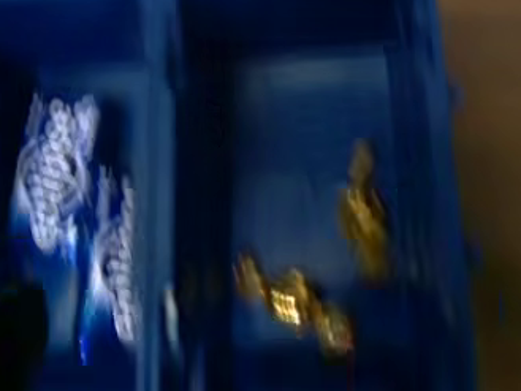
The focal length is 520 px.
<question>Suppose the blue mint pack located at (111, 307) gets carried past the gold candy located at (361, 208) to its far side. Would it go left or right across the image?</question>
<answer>Right.</answer>
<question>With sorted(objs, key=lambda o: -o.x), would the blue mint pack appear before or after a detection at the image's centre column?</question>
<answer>After.</answer>
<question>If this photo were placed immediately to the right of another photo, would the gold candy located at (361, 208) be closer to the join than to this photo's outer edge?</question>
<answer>No.</answer>
